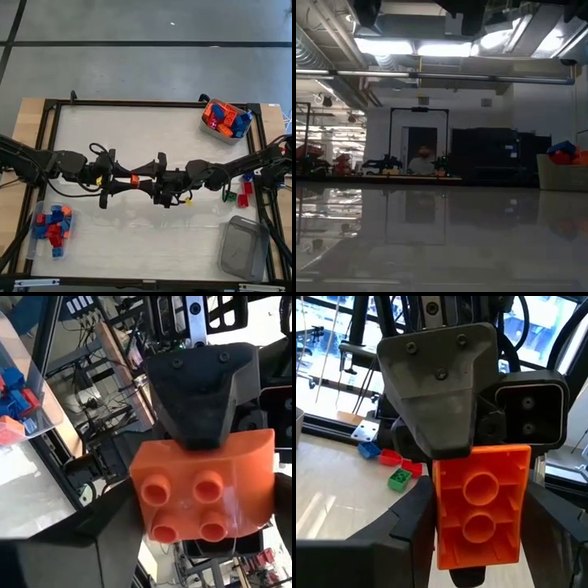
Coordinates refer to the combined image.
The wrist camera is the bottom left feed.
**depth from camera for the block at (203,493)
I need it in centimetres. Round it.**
9

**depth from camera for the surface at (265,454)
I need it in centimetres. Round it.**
9

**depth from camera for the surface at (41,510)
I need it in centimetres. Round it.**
46

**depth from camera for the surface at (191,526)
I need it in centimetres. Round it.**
9

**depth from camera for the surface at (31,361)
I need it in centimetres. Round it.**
47

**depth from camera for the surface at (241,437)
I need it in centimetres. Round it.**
10

